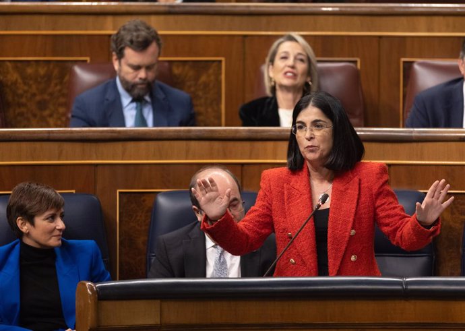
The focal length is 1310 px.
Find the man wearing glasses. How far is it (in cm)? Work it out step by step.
Location: (205, 246)
Endpoints: (149, 277), (242, 208)
Span in the image = √((242 - 149)² + (277 - 208)²) = 116 px
Actual span ≈ 38.9 cm
Distance from the camera = focal length · actual span / span in the image = 1310 · 38.9 / 116 = 439.3 cm
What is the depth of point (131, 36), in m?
5.523
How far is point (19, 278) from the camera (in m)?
4.360
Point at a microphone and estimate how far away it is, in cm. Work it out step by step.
Location: (315, 208)
Endpoints: (263, 276), (327, 194)
Span in the image = √((327 - 263)² + (276 - 194)²) = 104 px
Actual span ≈ 30.5 cm
Distance from the camera = focal length · actual span / span in the image = 1310 · 30.5 / 104 = 384.2 cm
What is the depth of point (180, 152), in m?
4.729
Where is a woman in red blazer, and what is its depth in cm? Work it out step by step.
Location: (338, 215)
Endpoints: (199, 201), (451, 201)
Span in the image = 451 - 199 = 252 px
Actual span ≈ 77.7 cm
Distance from the camera = focal length · actual span / span in the image = 1310 · 77.7 / 252 = 403.9 cm
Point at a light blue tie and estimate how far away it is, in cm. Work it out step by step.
Location: (220, 263)
Endpoints: (217, 245), (220, 277)
Span in the image = √((220 - 217)² + (277 - 245)²) = 32 px
Actual span ≈ 10.9 cm
Distance from the camera = focal length · actual span / span in the image = 1310 · 10.9 / 32 = 446.2 cm
